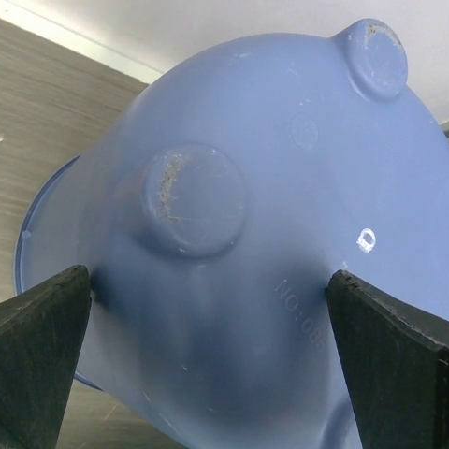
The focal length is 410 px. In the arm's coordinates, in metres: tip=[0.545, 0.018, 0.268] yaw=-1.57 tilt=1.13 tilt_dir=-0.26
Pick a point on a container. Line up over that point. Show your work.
Container: at (273, 215)
Going straight down, the gripper lands at: (207, 278)
Error right in the picture ≈ 0.012 m
Error up in the picture ≈ 0.020 m
Picture right, in the arm's axes = (cos(yaw), sin(yaw)) = (cos(-1.57), sin(-1.57)) = (0.001, -1.000)
Picture up, in the arm's axes = (-sin(yaw), cos(yaw)) = (1.000, 0.001)
Move = error right * picture right + error up * picture up = 0.012 * (0.001, -1.000) + 0.020 * (1.000, 0.001) = (0.020, -0.012) m
Target = tip + move = (0.545, 0.018) + (0.020, -0.012) = (0.565, 0.006) m
Distance to move = sqrt(0.020^2 + (-0.012)^2) = 0.023 m
Lined up before moving (within 0.02 m)? 0.023 >= 0.02, so no
